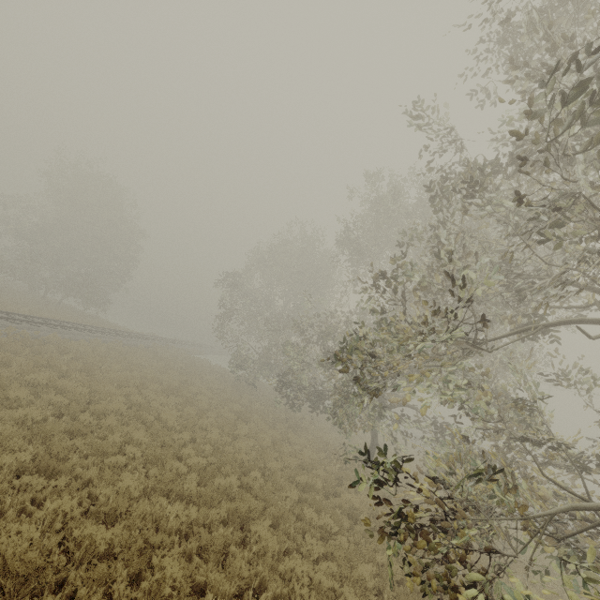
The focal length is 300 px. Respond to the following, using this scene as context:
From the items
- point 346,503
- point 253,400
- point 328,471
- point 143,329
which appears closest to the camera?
point 346,503

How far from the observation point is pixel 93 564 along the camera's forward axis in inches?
203

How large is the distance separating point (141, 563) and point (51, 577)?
4.68 feet

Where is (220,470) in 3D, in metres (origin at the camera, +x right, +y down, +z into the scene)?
(-2.53, 5.43, 9.58)

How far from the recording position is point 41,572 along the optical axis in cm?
431

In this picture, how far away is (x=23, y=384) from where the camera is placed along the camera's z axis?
10719 millimetres

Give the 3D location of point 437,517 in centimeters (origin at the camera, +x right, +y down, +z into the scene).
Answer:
(196, 311, 428)

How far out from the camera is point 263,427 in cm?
1639

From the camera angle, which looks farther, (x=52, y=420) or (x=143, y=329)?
(x=143, y=329)

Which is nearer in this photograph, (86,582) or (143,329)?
(86,582)

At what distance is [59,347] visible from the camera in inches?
695

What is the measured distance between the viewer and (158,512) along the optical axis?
21.9 ft

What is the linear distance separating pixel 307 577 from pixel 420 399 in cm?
483

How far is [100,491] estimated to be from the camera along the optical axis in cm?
662

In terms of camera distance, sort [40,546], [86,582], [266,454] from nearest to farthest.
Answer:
[86,582] → [40,546] → [266,454]

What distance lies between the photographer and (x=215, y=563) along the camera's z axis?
20.1ft

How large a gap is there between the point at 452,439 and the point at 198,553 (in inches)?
458

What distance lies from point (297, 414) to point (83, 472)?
1780 cm

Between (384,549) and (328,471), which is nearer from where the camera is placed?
(384,549)

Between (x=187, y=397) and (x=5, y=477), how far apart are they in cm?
1026

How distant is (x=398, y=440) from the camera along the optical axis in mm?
32156

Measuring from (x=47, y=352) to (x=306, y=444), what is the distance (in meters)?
14.4
